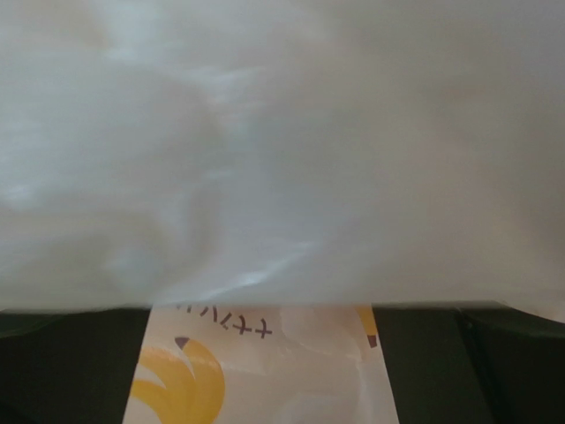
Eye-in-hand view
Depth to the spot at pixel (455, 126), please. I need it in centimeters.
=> Close to 17.5 cm.
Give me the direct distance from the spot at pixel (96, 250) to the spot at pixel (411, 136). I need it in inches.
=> Somewhere around 6.7 in.
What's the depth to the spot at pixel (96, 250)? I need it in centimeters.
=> Roughly 20.0 cm from the viewpoint.
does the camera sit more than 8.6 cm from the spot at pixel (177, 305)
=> Yes.
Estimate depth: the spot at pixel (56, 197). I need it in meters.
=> It's about 0.191 m away.
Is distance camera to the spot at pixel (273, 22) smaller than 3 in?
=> No.
